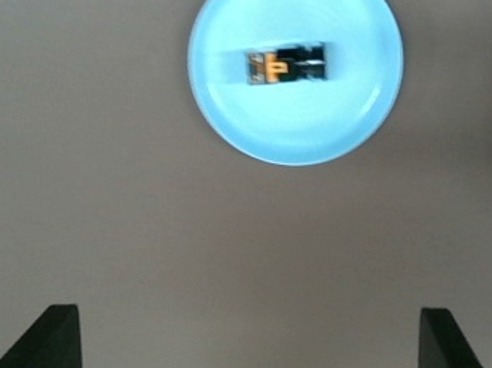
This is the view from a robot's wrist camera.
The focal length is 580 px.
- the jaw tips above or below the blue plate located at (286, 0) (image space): Below.
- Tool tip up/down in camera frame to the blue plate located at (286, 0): Up.
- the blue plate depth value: 20 inches.
